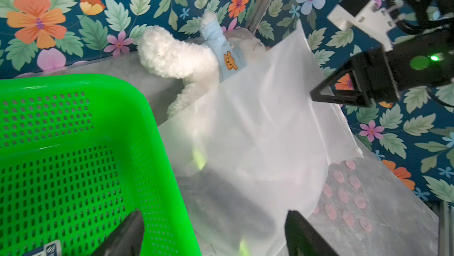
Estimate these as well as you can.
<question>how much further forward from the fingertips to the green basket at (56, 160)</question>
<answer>The green basket at (56, 160) is 15.4 cm ahead.</answer>
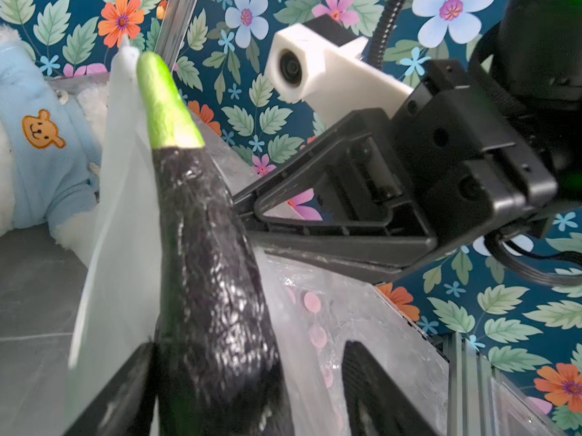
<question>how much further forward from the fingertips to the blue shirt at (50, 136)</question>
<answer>The blue shirt at (50, 136) is 21.0 cm ahead.</answer>
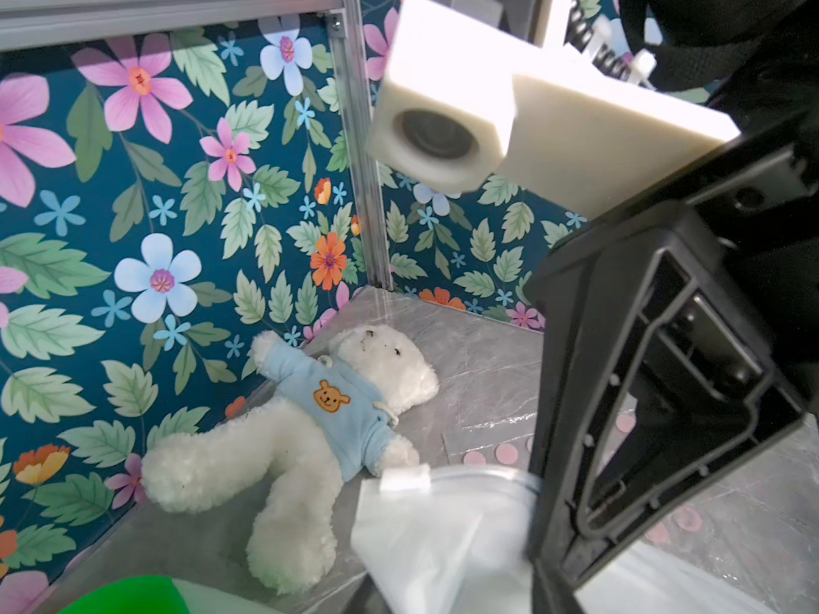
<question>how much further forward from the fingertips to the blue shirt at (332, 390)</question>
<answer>The blue shirt at (332, 390) is 31.7 cm ahead.</answer>
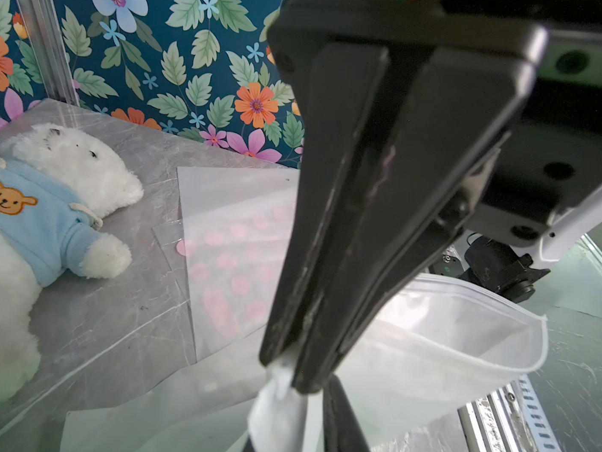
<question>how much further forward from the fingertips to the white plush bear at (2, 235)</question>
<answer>The white plush bear at (2, 235) is 16.9 cm ahead.</answer>
